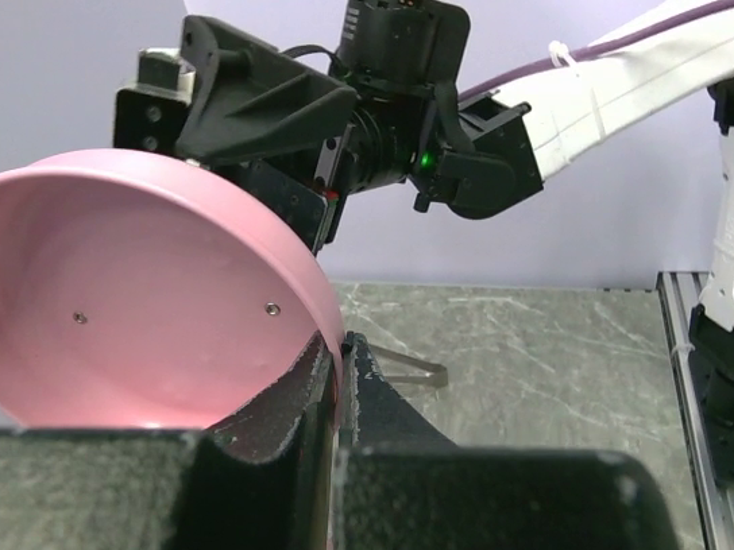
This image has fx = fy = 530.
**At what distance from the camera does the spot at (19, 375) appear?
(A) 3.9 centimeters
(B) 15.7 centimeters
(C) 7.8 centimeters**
(B)

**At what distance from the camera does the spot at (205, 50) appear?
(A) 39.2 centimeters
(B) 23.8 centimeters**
(B)

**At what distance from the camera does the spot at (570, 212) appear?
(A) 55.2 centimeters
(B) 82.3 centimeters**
(B)

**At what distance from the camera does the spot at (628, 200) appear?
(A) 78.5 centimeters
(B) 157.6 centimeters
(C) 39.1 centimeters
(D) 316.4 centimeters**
(A)

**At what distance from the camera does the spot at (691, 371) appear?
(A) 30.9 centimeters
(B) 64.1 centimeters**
(B)

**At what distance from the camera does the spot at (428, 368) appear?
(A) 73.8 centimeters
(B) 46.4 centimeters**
(A)

